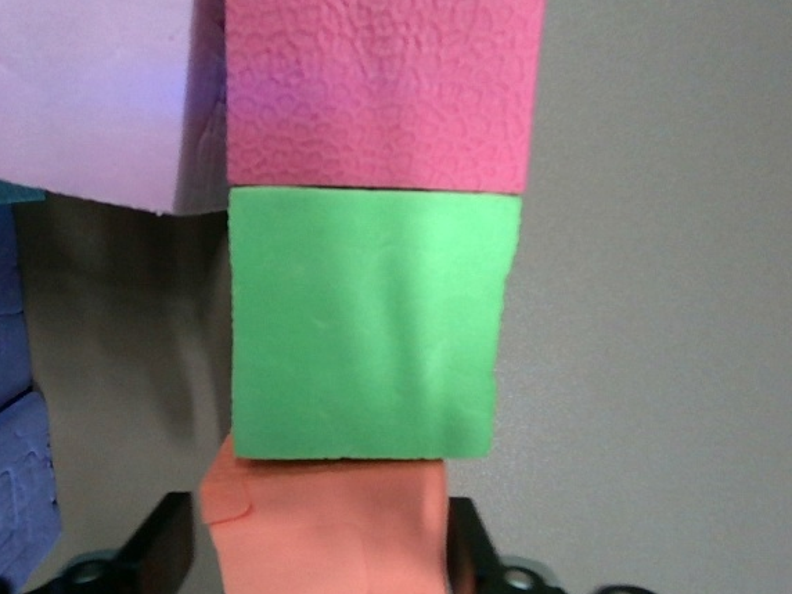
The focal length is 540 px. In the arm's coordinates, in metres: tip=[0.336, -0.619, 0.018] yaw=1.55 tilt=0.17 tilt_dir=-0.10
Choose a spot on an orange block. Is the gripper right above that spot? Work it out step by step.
Orange block: at (321, 560)
Spot straight below the gripper: (319, 532)
Offset right in the picture ≈ 0.004 m
Offset up in the picture ≈ 0.014 m (measured parallel to the ground, though from here the point appears below the landing spot)
Picture right, in the arm's axes = (cos(yaw), sin(yaw)) = (cos(1.55), sin(1.55)) = (0.021, 1.000)
Picture up, in the arm's axes = (-sin(yaw), cos(yaw)) = (-1.000, 0.021)
Move = offset right × picture right + offset up × picture up = 0.004 × (0.021, 1.000) + 0.014 × (-1.000, 0.021) = (-0.014, 0.004) m
New position = tip + move = (0.336, -0.619) + (-0.014, 0.004) = (0.322, -0.615) m
Distance to move = √((-0.014)² + 0.004²) = 0.015 m
Lined up (within 0.02 m)? 0.015 < 0.02, so yes
